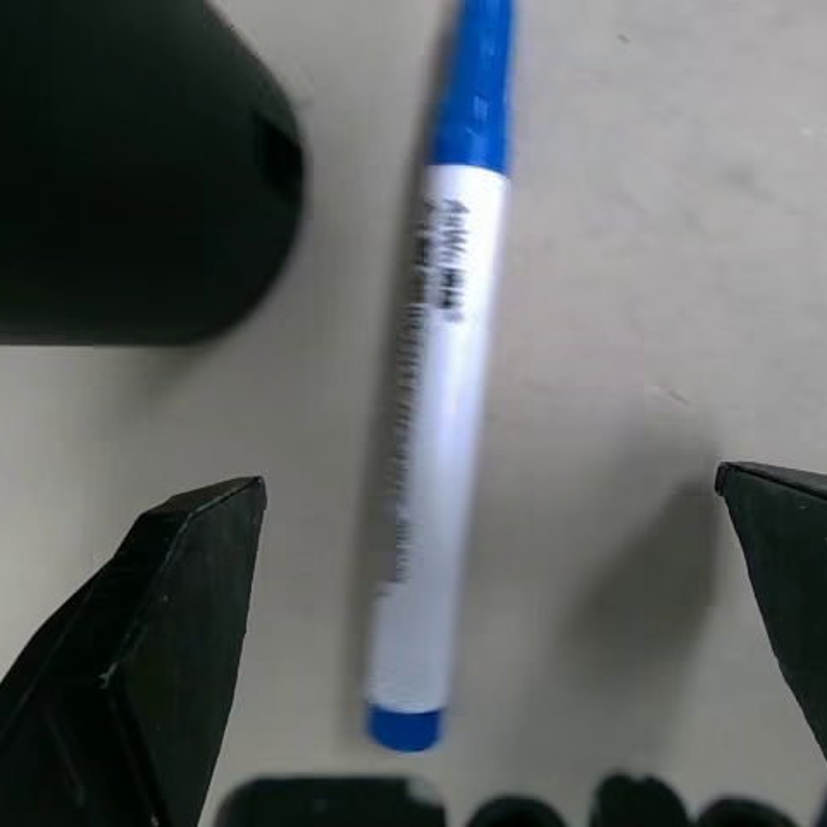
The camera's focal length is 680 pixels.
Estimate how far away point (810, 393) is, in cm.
10.7
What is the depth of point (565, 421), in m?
0.12
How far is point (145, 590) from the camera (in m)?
0.07
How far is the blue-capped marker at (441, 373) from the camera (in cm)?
11.5
